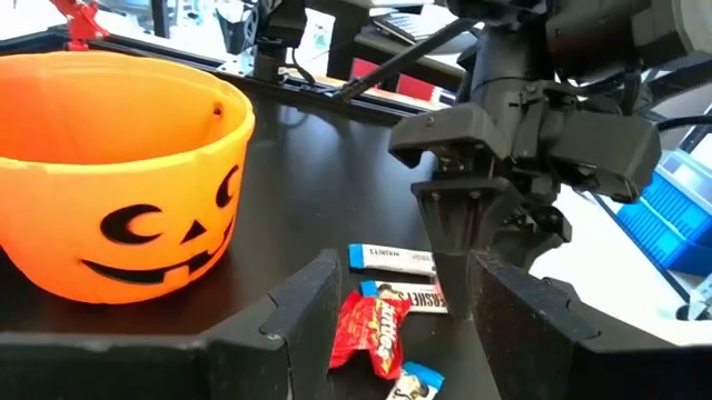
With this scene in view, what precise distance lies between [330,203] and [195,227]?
202 mm

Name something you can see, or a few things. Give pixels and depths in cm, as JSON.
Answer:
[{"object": "blue-and-white bar", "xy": [389, 258], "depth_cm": 36.0}, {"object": "red packet", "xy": [367, 326], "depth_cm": 26.8}]

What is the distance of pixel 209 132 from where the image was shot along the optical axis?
1.039 ft

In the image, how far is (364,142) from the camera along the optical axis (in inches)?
22.56

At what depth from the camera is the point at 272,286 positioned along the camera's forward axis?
0.312 m

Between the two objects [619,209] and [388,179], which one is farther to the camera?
[619,209]

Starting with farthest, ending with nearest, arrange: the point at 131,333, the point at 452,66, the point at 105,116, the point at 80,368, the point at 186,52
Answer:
1. the point at 452,66
2. the point at 186,52
3. the point at 105,116
4. the point at 131,333
5. the point at 80,368

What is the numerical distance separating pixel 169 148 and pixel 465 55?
27.3 cm

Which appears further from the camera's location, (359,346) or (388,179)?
(388,179)

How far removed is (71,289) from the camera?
0.233 metres

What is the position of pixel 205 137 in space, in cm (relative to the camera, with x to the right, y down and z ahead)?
(-13.7, -5.9, 31.9)

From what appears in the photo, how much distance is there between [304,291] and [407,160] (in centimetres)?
14.3

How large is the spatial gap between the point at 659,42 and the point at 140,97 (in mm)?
361

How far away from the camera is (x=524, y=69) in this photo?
0.235 m

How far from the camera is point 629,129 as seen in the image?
19.4cm

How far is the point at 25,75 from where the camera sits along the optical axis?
250 mm

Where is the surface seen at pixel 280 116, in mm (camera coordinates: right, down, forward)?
(-127, -141, 581)

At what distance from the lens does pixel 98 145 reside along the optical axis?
305mm
